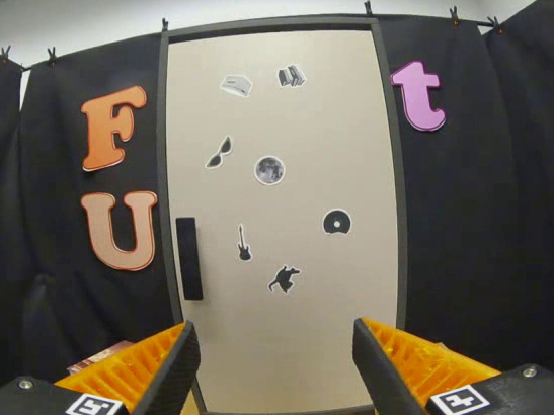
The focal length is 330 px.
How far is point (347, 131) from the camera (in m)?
0.493
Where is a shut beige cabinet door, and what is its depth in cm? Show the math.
Position in the image: (287, 216)
Edges: (171, 225), (404, 210)
Size in pixels = √((404 - 171)² + (225 - 210)²) = 233 px
Actual size ≈ 35.7 cm
Distance from the camera = focal length · actual size / size in pixels = 330 · 35.7 / 233 = 50.6 cm
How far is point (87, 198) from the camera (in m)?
1.011
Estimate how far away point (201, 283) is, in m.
0.466
